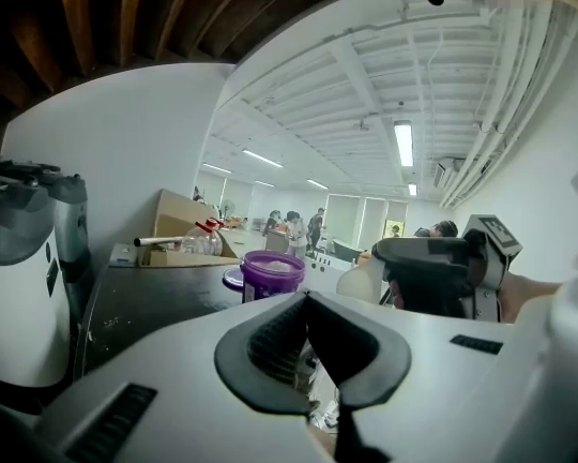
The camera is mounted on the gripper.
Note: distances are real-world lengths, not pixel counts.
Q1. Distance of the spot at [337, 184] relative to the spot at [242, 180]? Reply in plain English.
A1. Around 3.17 m, point to point.

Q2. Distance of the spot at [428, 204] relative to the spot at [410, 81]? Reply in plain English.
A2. Around 3.90 m, point to point.

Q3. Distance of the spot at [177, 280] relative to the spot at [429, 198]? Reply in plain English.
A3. Around 5.73 m, point to point.

